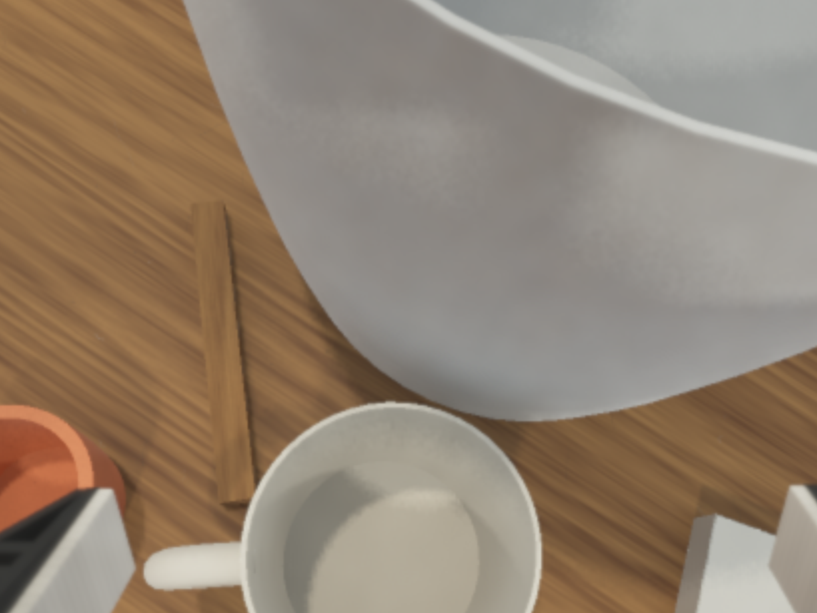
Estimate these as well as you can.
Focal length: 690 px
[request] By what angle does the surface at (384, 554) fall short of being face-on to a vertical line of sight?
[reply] 0 deg
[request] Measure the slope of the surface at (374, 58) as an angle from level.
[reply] 90 deg
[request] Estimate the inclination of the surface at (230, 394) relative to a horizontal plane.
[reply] 0 deg
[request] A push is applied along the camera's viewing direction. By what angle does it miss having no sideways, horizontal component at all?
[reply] 23 deg
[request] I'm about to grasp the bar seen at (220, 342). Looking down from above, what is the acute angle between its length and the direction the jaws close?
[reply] 79 deg
